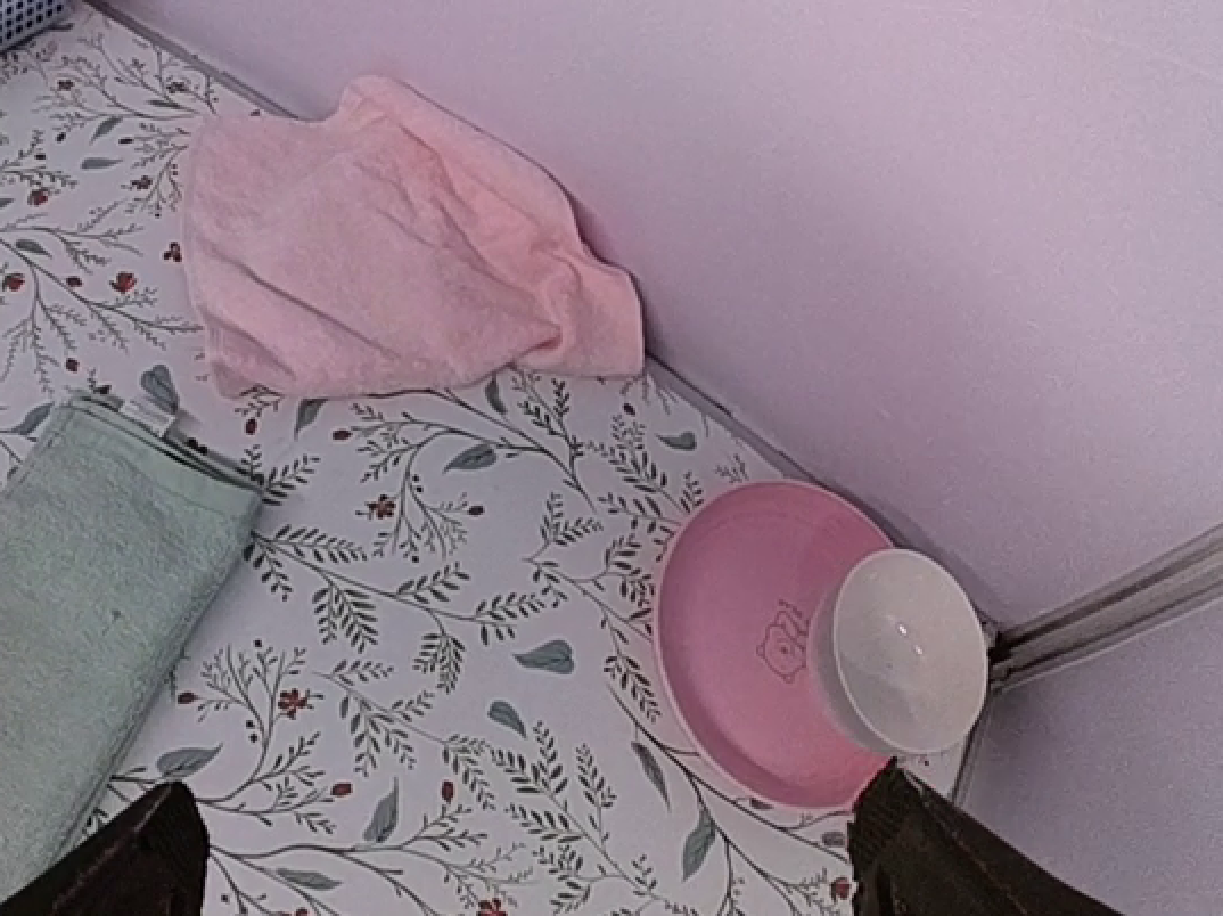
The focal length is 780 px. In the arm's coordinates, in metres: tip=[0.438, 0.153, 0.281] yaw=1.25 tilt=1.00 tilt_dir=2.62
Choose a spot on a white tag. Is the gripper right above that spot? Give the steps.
White tag: pixel (144, 413)
Where the gripper would land: (361, 838)
Error right in the picture ≈ -0.133 m
Error up in the picture ≈ 0.207 m
Picture right, in the arm's axes = (cos(yaw), sin(yaw)) = (cos(1.25), sin(1.25)) = (0.315, 0.949)
Picture up, in the arm's axes = (-sin(yaw), cos(yaw)) = (-0.949, 0.315)
Move = error right × picture right + error up × picture up = -0.133 × (0.315, 0.949) + 0.207 × (-0.949, 0.315) = (-0.238, -0.061) m
Goal = tip + move = (0.438, 0.153) + (-0.238, -0.061) = (0.200, 0.092) m
Distance to move = √((-0.238)² + (-0.061)²) = 0.246 m
Lined up (within 0.02 m)? 0.246 ≥ 0.02, so no
